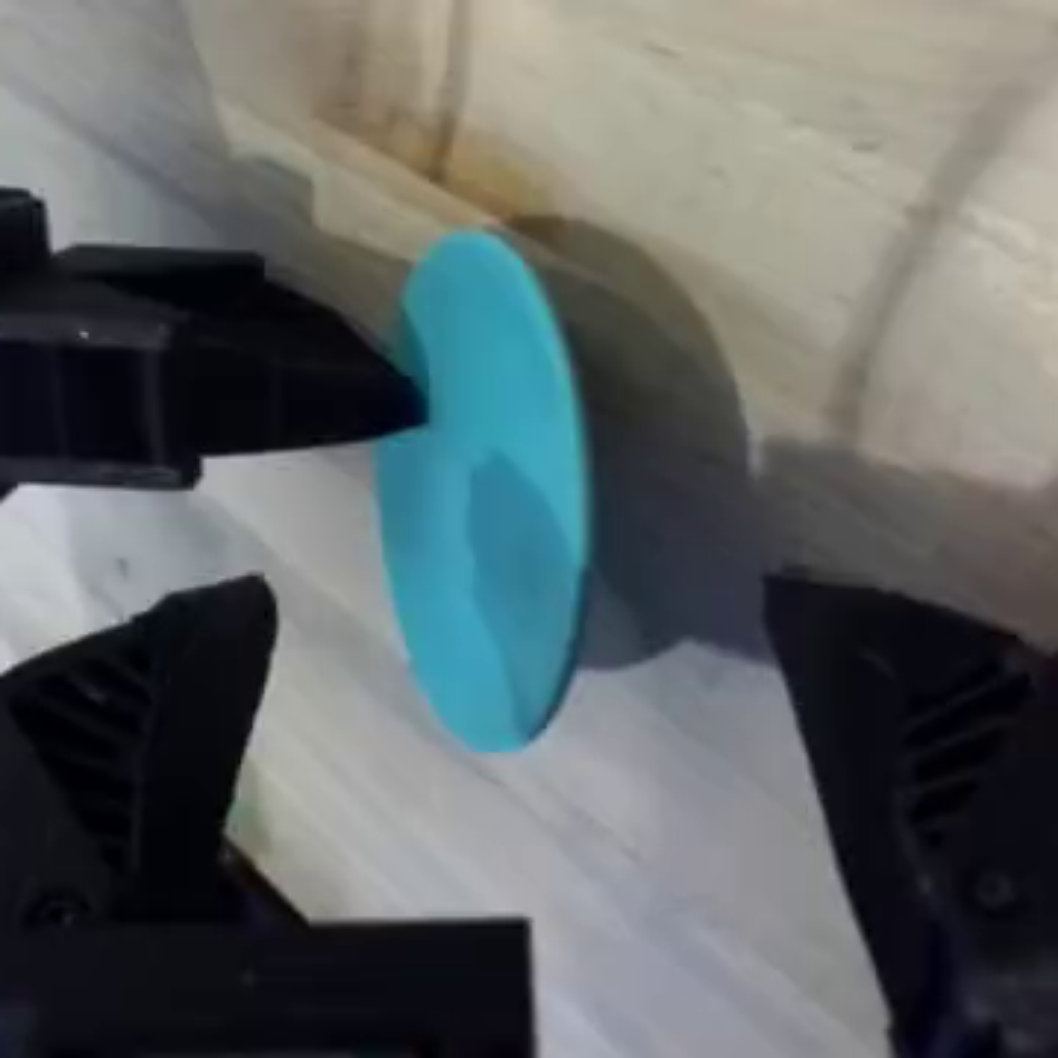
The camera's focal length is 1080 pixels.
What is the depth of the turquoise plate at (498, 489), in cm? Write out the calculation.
Real size ≈ 11.3 cm
Edges: (481, 230), (481, 750)
Apparent size = 750 − 230 = 520 px
Depth = focal length × real size ÷ apparent size = 1080 × 11.3 ÷ 520 = 23.5 cm
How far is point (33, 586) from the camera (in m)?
0.47
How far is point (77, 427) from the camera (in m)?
0.23
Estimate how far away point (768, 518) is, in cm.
22.7
